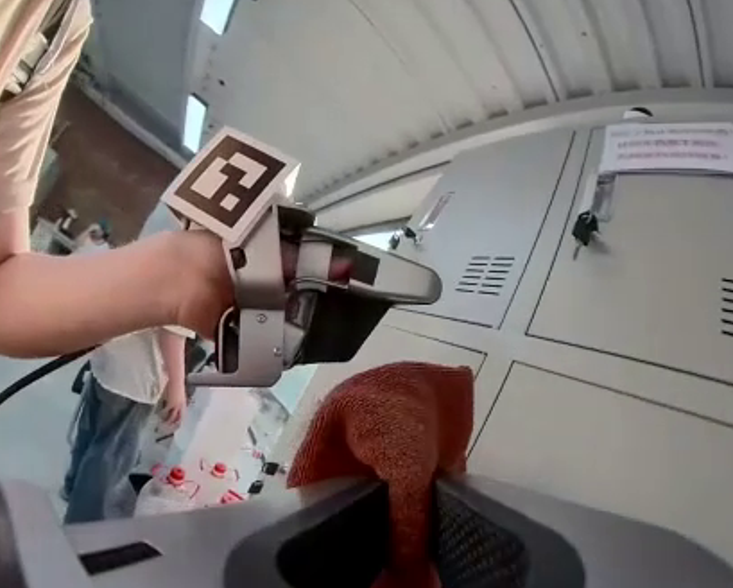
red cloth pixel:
(389, 415)
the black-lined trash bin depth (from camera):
Not in frame
